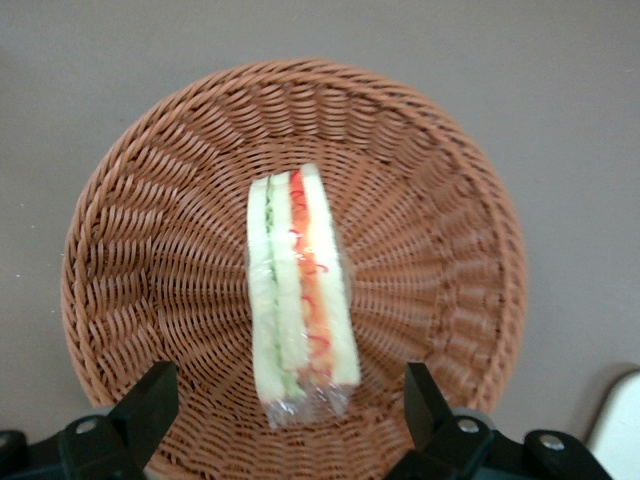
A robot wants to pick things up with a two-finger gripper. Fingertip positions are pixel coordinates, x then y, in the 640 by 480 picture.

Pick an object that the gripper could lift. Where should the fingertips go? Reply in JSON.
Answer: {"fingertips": [[233, 291], [362, 273]]}

